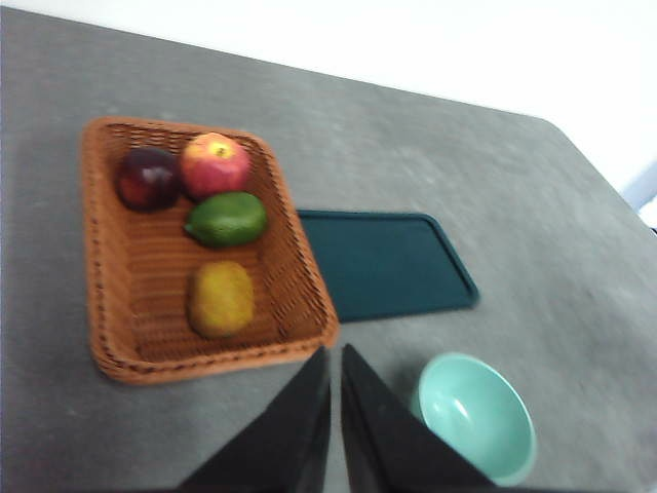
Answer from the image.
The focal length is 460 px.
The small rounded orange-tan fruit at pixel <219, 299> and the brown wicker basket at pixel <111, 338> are 0.090 m apart.
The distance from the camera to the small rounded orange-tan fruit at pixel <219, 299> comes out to 0.395 m.
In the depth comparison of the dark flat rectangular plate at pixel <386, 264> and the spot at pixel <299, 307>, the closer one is the spot at pixel <299, 307>.
